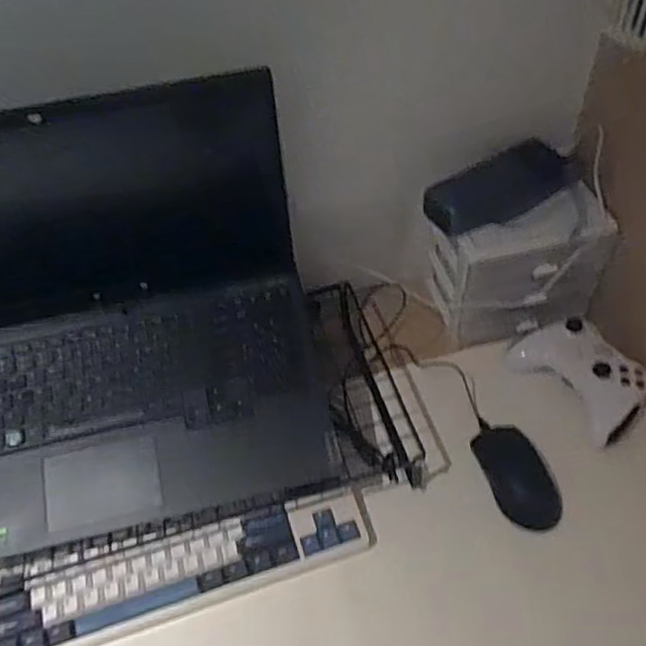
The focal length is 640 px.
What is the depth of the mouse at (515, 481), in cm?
65.6
